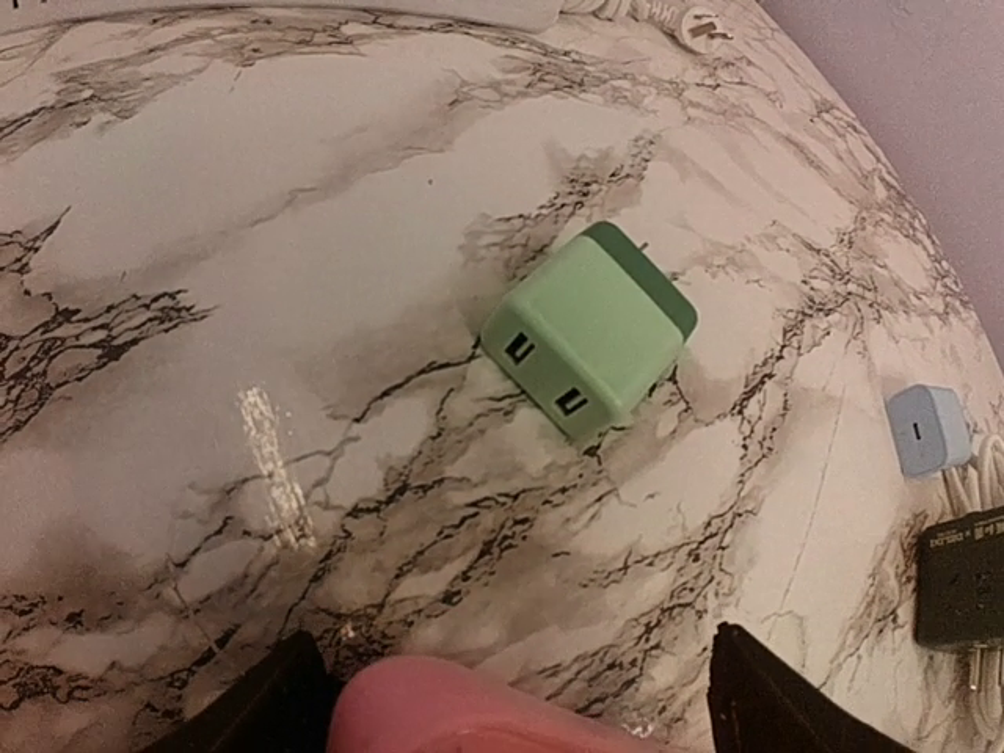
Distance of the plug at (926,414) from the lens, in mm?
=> 195 millimeters
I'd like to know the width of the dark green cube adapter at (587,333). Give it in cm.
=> 4.9 centimeters
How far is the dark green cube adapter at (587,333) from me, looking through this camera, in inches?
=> 4.8 inches
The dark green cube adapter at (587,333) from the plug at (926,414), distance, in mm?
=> 191 millimeters
